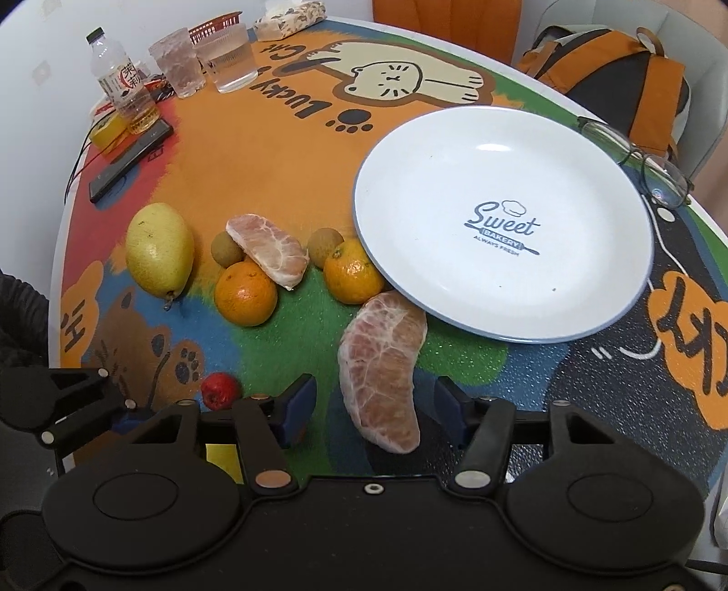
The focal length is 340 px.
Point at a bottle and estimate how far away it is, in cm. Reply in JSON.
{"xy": [127, 99], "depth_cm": 37.3}
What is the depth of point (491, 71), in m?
0.351
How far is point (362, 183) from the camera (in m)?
0.215
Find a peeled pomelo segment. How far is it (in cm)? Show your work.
Location: (382, 341)
Edge pixels: (339, 368), (412, 373)
Apparent span = √((412 - 339)² + (373 - 368)²) = 73 px
Real span ≈ 4.1 cm
Depth = focal length · real span / apparent span = 340 · 4.1 / 73 = 19.1 cm
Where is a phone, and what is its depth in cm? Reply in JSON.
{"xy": [153, 138], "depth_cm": 37.7}
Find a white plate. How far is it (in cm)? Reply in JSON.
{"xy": [494, 216], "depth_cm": 22.7}
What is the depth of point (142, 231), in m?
0.206
